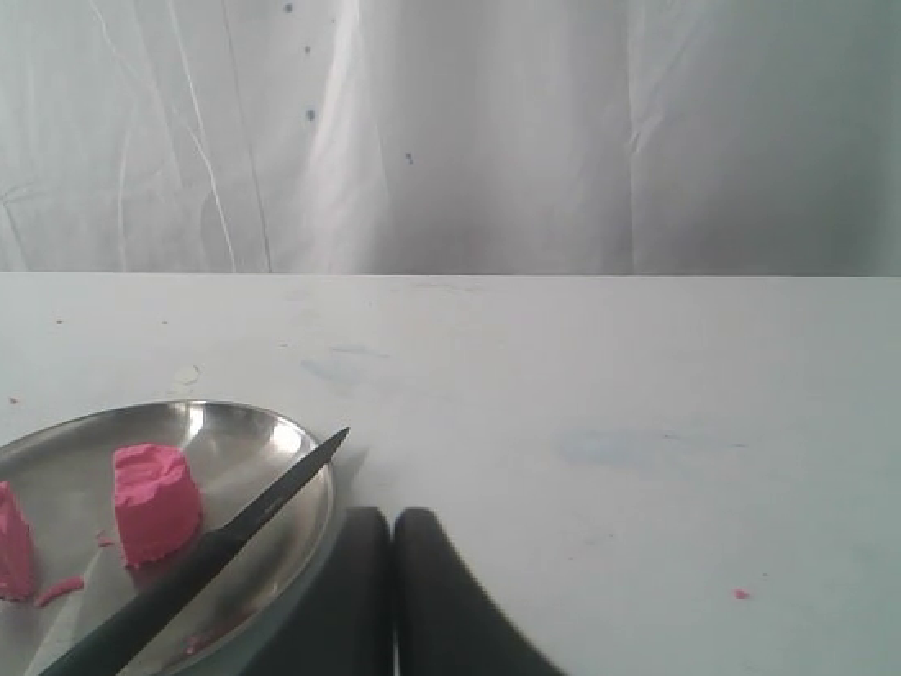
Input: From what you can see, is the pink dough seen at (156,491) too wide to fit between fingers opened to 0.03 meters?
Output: yes
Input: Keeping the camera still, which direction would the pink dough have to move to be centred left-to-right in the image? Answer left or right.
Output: right
